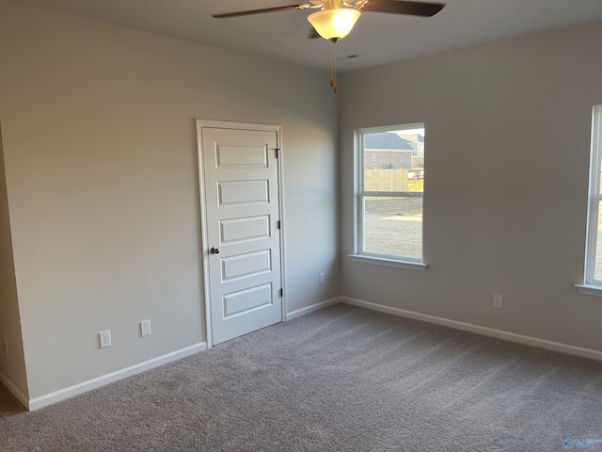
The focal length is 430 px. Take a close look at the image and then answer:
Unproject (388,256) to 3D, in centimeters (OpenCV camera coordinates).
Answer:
(94, 33, 471)

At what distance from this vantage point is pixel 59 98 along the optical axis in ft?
9.48

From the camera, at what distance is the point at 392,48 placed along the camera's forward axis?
383cm

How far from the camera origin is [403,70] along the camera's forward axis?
4.29m

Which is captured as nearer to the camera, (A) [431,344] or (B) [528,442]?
(B) [528,442]

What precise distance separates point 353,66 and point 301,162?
1118 millimetres

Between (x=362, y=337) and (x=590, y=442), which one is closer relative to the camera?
(x=590, y=442)

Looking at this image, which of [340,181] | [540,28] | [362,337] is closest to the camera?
[540,28]

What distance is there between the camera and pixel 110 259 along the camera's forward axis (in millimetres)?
3191

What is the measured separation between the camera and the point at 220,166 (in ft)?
12.5

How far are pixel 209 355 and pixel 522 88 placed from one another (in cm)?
344

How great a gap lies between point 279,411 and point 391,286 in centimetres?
222

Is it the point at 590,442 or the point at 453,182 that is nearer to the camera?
the point at 590,442

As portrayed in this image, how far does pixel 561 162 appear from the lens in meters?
3.46

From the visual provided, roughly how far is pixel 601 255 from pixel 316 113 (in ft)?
9.50

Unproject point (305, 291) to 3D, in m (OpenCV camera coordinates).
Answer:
(0.05, 0.71, 4.71)

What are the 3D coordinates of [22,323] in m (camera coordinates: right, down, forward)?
(-1.81, 0.63, 2.82)

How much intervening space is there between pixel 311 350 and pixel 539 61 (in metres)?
3.01

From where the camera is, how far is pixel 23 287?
280 centimetres

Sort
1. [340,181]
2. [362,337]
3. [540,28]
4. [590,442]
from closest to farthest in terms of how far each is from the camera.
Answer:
[590,442]
[540,28]
[362,337]
[340,181]

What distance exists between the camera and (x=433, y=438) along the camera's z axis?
98.0 inches

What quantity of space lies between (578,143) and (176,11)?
3.11 metres

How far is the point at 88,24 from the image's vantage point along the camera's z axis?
2994 mm
